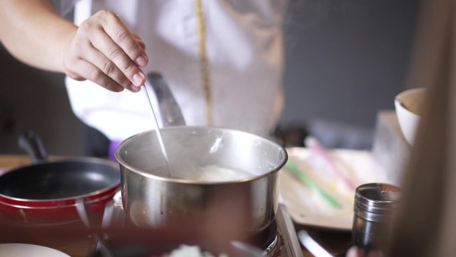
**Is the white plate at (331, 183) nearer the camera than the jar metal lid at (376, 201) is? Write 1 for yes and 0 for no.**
0

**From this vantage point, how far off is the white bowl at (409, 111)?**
29.3 in

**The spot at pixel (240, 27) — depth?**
44.4 in

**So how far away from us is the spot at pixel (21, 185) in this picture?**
34.2 in

